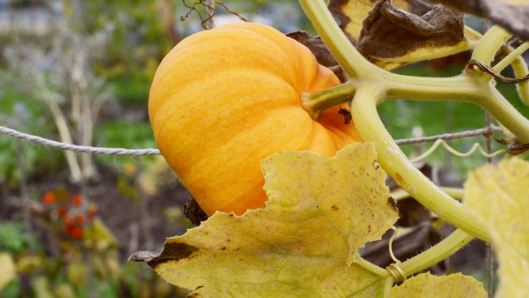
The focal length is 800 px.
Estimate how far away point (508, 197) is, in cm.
57.1
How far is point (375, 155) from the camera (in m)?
0.670
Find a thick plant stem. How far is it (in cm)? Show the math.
Location: (404, 164)
Edges: (352, 100), (487, 241)
Apparent span = sqrt((487 - 352)^2 + (241 - 100)^2) = 195 px
True span ≈ 16.6 cm
Depth = focal length * true span / apparent span = 800 * 16.6 / 195 = 68.1 cm
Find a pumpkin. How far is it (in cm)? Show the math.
Location: (238, 112)
Edges: (162, 153), (321, 66)
Apparent span = sqrt((321 - 162)^2 + (153 - 66)^2) = 181 px
True span ≈ 17.3 cm
Depth = focal length * true span / apparent span = 800 * 17.3 / 181 = 76.5 cm
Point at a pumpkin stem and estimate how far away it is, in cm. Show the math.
Location: (326, 99)
Edges: (303, 107), (354, 89)
Apparent span = sqrt((354 - 303)^2 + (107 - 89)^2) = 54 px
True span ≈ 5.3 cm
Depth = focal length * true span / apparent span = 800 * 5.3 / 54 = 78.5 cm
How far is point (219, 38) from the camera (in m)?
0.786
